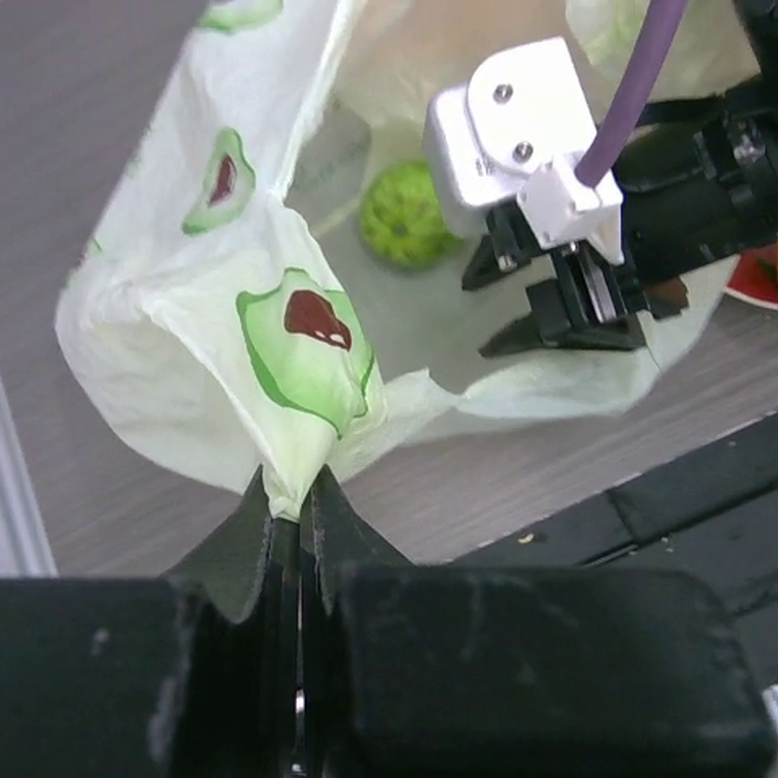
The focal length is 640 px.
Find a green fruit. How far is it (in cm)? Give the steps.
Pixel: (404, 230)
Opposite edges: (382, 174), (425, 269)
Apparent span = √((425 − 382)² + (269 − 174)²) = 104 px
Actual span ≈ 7.5 cm
Distance from the camera = focal length × actual span ÷ apparent span = 640 × 7.5 ÷ 104 = 46.2 cm
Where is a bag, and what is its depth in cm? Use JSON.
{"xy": [333, 352], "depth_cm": 14.3}
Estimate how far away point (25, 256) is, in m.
0.580
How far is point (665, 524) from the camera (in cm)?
42.7
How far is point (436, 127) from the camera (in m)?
0.193
